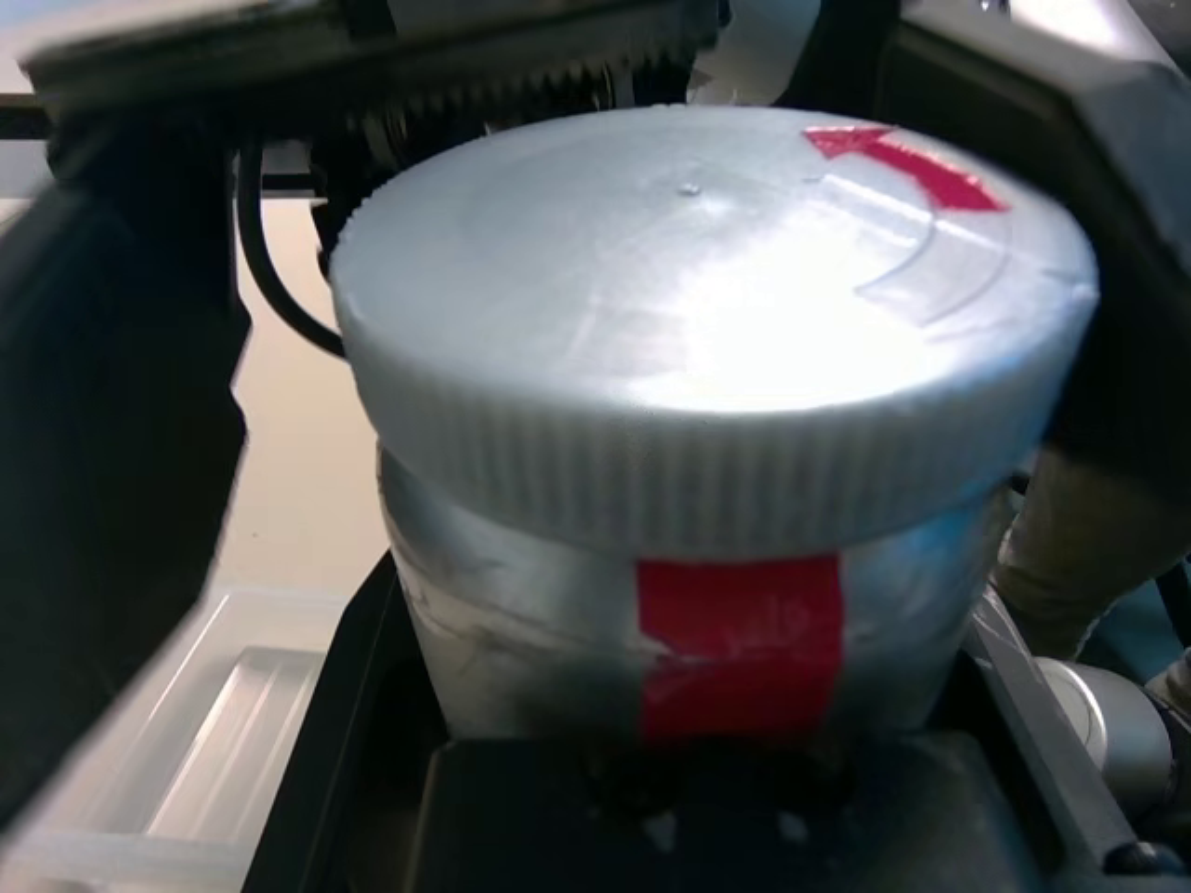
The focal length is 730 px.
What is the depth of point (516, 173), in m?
0.071
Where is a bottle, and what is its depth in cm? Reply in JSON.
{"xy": [696, 614], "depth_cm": 5.8}
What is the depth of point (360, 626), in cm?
8.9
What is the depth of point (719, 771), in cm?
6.0
